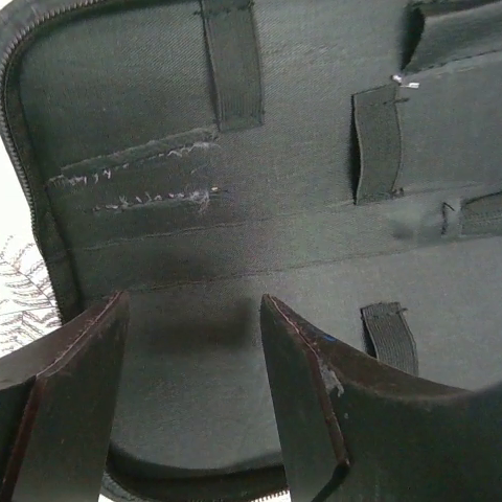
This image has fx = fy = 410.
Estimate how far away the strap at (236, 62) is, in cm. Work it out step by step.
Actual size: about 1.6 cm
Edges: (212, 66), (259, 59)
Size in pixels = sqrt((259 - 212)^2 + (66 - 59)^2) = 48 px
Distance = focal length * actual size / size in pixels = 410 * 1.6 / 48 = 13.7 cm
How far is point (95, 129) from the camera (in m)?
0.146
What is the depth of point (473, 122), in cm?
14.6
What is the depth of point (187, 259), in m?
0.165
